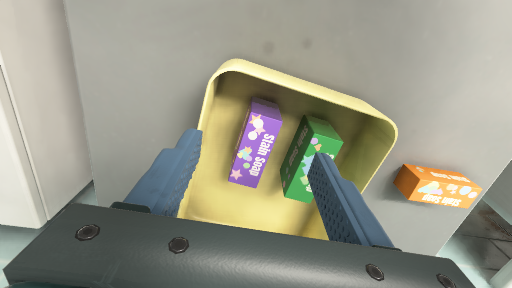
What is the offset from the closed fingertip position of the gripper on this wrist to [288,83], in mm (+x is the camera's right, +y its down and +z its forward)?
(30, -64, 67)

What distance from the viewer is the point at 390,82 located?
0.282 meters

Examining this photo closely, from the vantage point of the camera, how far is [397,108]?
0.297 meters

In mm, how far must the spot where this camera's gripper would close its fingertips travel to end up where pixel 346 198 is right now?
63

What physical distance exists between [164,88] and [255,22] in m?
0.133

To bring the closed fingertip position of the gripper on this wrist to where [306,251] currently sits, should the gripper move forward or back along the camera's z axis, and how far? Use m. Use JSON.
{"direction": "back", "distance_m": 0.091}

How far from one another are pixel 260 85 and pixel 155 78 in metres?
0.127

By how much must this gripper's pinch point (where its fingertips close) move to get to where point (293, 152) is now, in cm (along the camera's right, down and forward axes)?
(4.6, 0.4, 14.0)

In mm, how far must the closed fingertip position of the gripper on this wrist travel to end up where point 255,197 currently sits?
219

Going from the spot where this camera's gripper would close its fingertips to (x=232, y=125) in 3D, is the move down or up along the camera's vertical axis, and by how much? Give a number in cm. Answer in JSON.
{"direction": "up", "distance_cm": 3.1}

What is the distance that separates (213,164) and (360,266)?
284mm

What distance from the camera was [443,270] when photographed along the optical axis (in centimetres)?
6.6

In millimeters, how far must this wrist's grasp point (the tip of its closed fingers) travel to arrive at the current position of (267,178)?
195

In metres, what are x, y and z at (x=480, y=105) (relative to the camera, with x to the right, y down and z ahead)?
(0.286, -0.049, 0.296)

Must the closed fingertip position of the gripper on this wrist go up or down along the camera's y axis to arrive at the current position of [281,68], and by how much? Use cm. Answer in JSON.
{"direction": "up", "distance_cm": 9.6}

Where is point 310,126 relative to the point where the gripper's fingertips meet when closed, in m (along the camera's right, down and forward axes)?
(0.060, -0.026, 0.107)

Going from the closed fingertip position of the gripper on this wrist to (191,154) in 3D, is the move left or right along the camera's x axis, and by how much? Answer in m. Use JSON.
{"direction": "left", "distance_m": 0.034}

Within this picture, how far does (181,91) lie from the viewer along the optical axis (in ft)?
0.940

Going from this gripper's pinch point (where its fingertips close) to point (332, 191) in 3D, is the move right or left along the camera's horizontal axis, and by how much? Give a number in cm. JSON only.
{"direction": "right", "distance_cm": 3.8}

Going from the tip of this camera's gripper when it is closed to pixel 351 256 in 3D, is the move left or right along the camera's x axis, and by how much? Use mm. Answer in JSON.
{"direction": "right", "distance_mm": 25}
